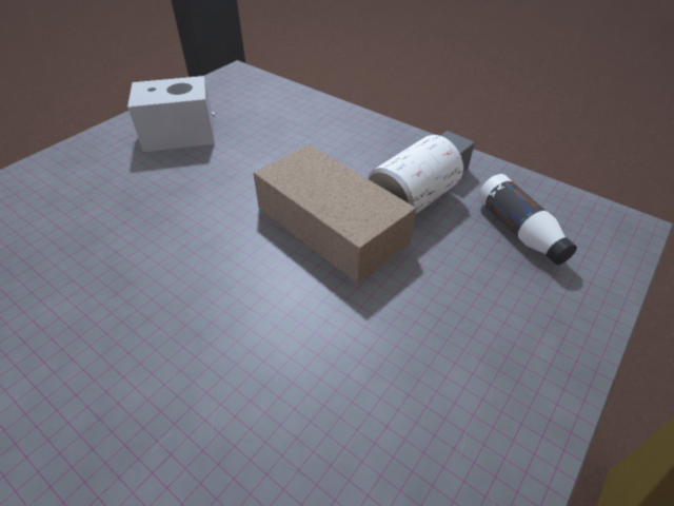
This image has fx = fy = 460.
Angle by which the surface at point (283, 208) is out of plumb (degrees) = 0
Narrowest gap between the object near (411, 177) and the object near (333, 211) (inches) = 0.4
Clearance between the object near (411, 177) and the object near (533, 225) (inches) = 1.2
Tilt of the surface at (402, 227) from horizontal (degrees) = 90
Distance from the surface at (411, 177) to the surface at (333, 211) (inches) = 4.0
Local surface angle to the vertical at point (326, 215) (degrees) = 89
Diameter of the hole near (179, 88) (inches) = 1.5
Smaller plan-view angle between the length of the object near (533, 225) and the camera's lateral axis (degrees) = 66
